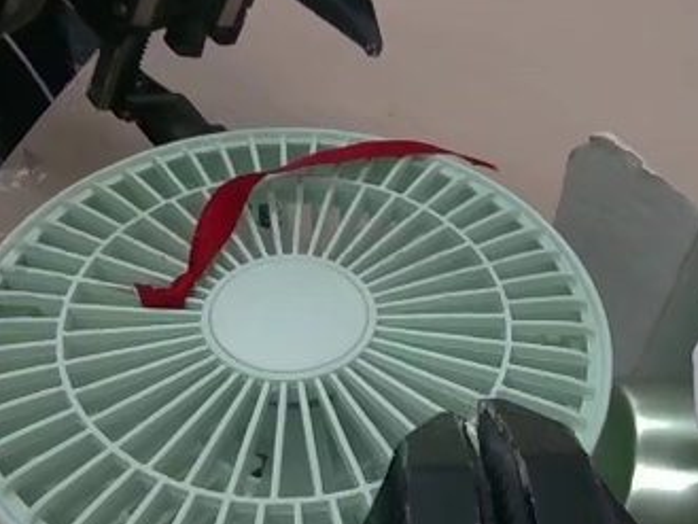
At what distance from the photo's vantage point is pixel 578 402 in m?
0.143

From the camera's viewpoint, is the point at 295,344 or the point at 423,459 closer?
the point at 423,459

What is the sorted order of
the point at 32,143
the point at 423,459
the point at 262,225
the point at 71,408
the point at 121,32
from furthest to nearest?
the point at 32,143, the point at 121,32, the point at 262,225, the point at 71,408, the point at 423,459

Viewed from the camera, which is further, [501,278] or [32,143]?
[32,143]

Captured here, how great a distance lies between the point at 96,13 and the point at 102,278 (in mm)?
136

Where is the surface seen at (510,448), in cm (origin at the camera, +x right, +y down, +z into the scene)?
(1.5, 1.7, 7.6)

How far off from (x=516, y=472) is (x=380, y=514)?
0.042 feet

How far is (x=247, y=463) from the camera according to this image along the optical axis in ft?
0.441

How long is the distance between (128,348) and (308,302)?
0.117 feet

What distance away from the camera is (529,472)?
7.1 cm

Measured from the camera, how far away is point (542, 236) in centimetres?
17.9

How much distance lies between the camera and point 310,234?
0.186 meters

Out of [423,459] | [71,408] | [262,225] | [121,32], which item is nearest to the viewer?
[423,459]

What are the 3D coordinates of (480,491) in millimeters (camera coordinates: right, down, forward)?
(12, 20, 71)

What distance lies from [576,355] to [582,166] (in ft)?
0.339

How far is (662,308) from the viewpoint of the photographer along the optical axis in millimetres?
220

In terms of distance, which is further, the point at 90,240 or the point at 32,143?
the point at 32,143

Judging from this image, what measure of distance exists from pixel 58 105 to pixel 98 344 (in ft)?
0.864

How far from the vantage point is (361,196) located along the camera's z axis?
0.191 meters

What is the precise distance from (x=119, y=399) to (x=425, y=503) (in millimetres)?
94

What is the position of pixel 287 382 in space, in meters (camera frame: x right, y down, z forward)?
(-0.011, 0.021, 0.144)

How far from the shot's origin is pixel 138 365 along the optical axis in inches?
6.11

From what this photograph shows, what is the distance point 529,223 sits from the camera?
183 millimetres
